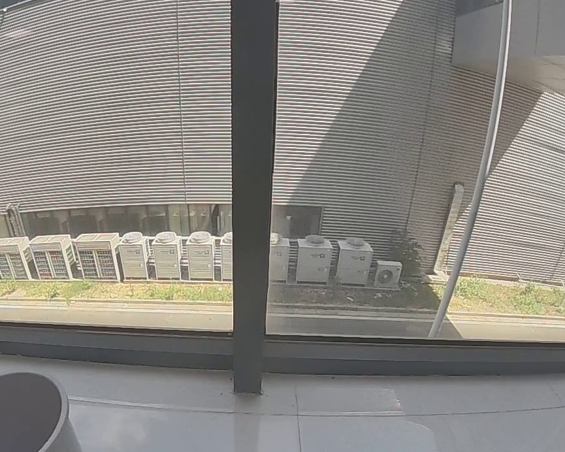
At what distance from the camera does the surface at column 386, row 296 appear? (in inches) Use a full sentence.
From where the picture was taken, the surface at column 386, row 296 is about 33.0 inches away.
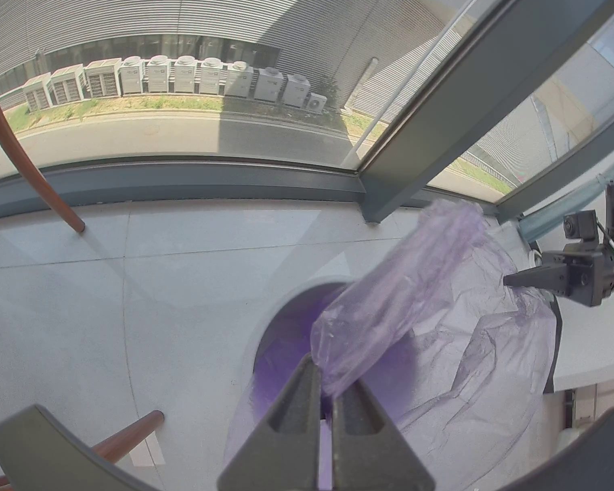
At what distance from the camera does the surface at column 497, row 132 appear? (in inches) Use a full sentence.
From where the picture was taken, the surface at column 497, row 132 is about 22.0 inches away.
